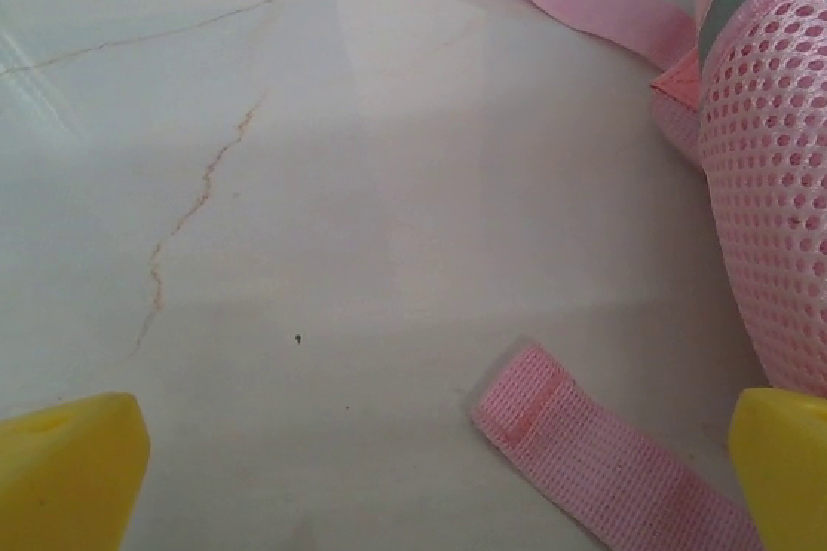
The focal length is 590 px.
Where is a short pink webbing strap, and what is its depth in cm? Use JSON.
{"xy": [596, 465], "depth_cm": 13.6}
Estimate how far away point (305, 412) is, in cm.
14.9
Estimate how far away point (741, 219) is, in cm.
11.3
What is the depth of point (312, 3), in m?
0.26
